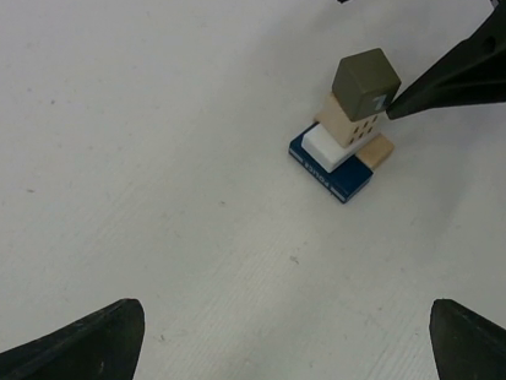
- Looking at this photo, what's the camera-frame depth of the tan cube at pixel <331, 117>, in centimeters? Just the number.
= 33.1
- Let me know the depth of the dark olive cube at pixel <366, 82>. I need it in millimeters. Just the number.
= 293
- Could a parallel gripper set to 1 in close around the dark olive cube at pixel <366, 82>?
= no
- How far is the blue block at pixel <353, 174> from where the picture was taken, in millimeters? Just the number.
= 357
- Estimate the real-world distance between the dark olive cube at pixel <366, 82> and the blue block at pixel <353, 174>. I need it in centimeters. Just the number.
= 7.9
